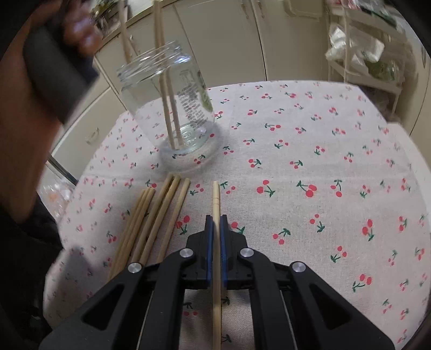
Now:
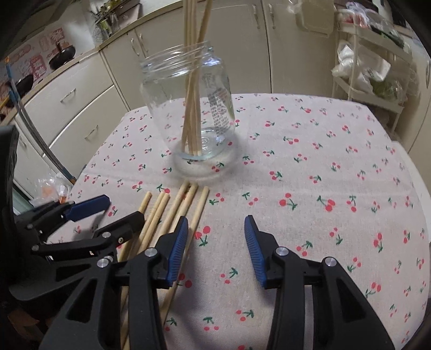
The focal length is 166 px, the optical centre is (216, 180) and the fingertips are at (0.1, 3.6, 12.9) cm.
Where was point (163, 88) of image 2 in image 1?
[141, 91]
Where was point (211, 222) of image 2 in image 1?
[191, 212]
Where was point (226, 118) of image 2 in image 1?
[200, 112]
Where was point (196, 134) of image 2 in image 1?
[175, 130]
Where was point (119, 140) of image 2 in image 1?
[114, 142]
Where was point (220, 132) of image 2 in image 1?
[196, 126]
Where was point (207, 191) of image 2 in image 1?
[188, 183]
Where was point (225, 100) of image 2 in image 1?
[197, 94]
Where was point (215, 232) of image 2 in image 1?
[194, 221]
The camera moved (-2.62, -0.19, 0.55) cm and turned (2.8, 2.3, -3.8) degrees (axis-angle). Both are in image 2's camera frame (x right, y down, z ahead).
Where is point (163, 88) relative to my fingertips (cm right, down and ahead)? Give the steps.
Match in image 1: (141, 91)
Lens distortion: too large to triangulate
Estimated depth: about 11.5 cm
Right of the camera: about -4.3 cm
Down from the camera: about -7.5 cm
Offset = (right, down, depth) - fingertips = (-4.3, -7.5, 11.5) - (0.1, 3.6, 12.9) = (-4.4, -11.1, -1.4) cm
Between the fingers? no
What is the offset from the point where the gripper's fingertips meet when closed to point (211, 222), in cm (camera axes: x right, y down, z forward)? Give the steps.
Match in image 1: (191, 212)
Lens distortion: small
Without the rotation = (191, 212) rotated by (-2.8, -2.3, 3.8) degrees = (181, 219)
Parallax in x = 181 - 211 = -30 px
Pixels from centre = 181 - 216 = -35 px
Depth = (focal length * move right - pixels from centre * move ahead) / parallax = (166 * (-2.62) - (-35) * 0.55) / (-30) = (-434.92 - (-19.25)) / (-30) = -415.67 / (-30) = 13.9 cm
Right of the camera = (x - centre x) * depth / focal length = (211 - 216) * 13.9 / 166 = -0.4 cm
Down from the camera = (y - centre y) * depth / focal length = (222 - 180) * 13.9 / 166 = 3.5 cm
Offset = (right, down, depth) - fingertips = (-0.4, 3.5, 13.9) - (0.1, 3.6, 12.9) = (-0.5, -0.1, 1.0) cm
Between the fingers? maybe
